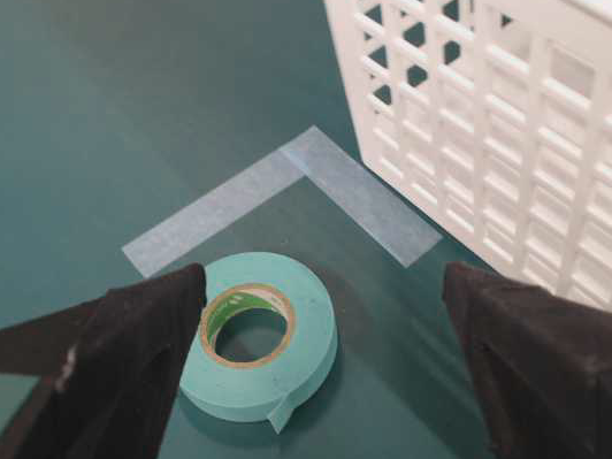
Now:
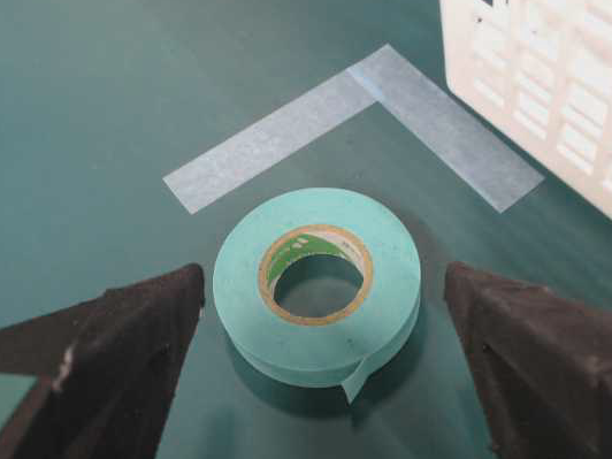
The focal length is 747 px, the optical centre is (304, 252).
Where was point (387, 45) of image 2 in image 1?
[314, 127]
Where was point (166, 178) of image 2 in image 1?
[124, 248]
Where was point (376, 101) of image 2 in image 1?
[304, 175]
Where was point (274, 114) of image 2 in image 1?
[217, 189]
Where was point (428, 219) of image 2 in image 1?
[346, 275]
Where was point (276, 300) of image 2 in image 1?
[215, 350]
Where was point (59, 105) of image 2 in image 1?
[31, 187]
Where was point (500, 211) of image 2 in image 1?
[406, 266]
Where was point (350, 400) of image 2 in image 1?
[277, 432]
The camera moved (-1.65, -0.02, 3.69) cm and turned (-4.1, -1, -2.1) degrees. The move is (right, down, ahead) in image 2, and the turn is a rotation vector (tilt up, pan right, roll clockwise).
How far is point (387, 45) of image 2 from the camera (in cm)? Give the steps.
Same point in image 1: (314, 127)
Lens distortion: small
With the camera's turn undone = (314, 127) rotated by (4.1, 1, 2.1) degrees = (333, 72)
Shift in x = 333 − 387 = -54 px
Pixels from centre = 333 − 304 = 29 px
Depth = (focal length × move right − pixels from centre × move ahead) ÷ shift = (747 × (-1.65) − 29 × 3.69) ÷ (-54) = (-1232.55 − 107.01) ÷ (-54) = -1339.56 ÷ (-54) = 24.8 cm
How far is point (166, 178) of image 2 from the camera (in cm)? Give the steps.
Same point in image 1: (124, 248)
Lens distortion: small
With the camera's turn undone = (124, 248) rotated by (4.1, 1, 2.1) degrees = (138, 188)
Shift in x = 138 − 166 = -28 px
Pixels from centre = 138 − 304 = -166 px
Depth = (focal length × move right − pixels from centre × move ahead) ÷ shift = (747 × (-1.65) − (-166) × 3.69) ÷ (-28) = (-1232.55 − (-612.54)) ÷ (-28) = -620.01 ÷ (-28) = 22.1 cm
